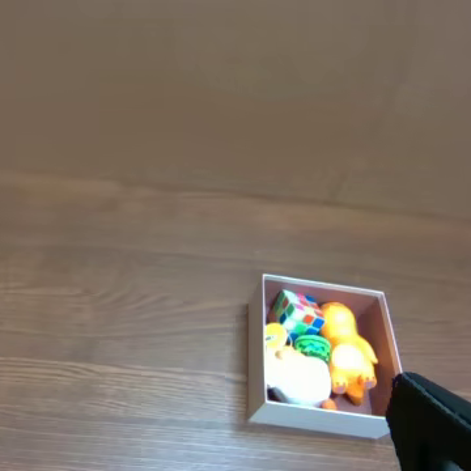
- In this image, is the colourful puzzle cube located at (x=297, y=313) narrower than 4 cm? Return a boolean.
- False
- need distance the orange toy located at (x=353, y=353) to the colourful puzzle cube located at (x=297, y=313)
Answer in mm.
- About 95 mm
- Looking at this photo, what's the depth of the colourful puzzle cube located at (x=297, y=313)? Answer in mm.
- About 620 mm
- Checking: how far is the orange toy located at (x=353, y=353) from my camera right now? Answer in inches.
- About 23.7 in
